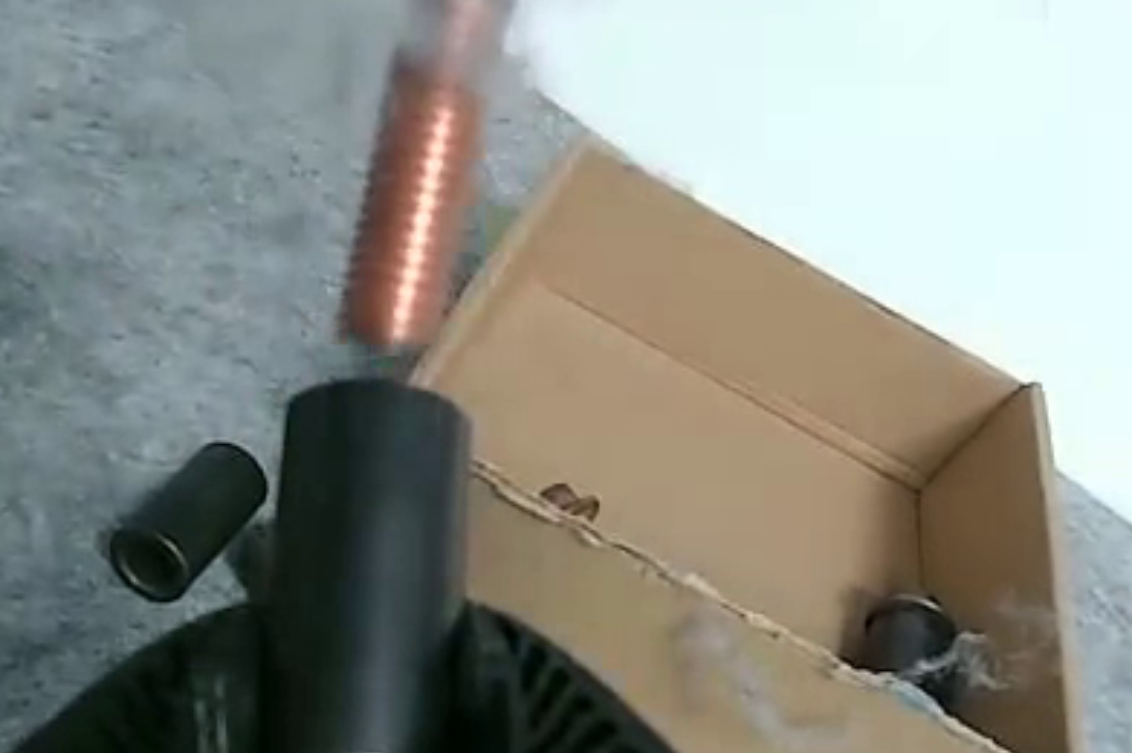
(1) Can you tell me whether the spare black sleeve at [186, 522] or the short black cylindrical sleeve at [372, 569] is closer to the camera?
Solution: the short black cylindrical sleeve
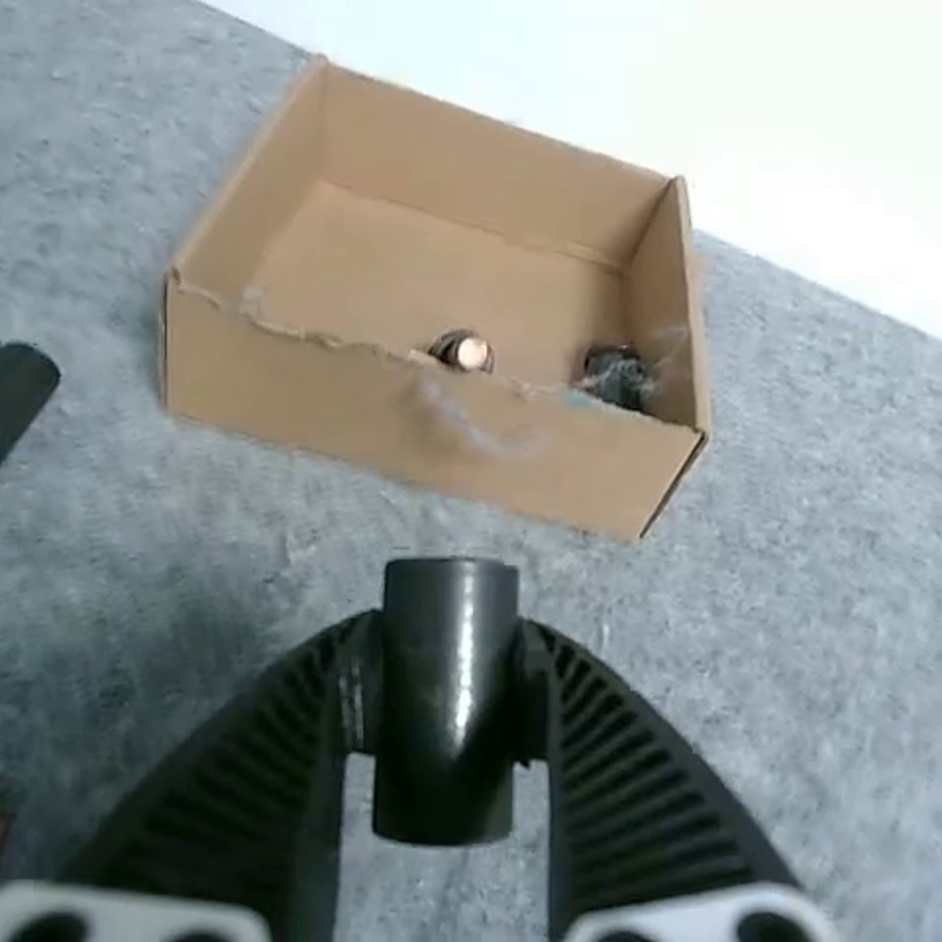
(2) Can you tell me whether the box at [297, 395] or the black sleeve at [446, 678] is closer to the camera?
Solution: the black sleeve
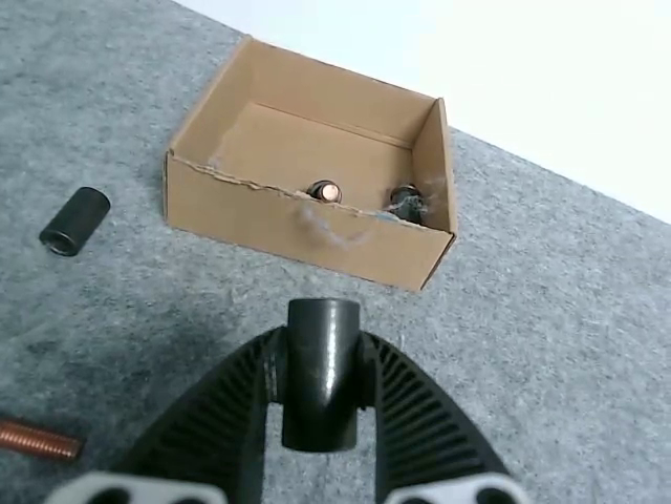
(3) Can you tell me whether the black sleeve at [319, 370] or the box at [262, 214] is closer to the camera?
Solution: the black sleeve
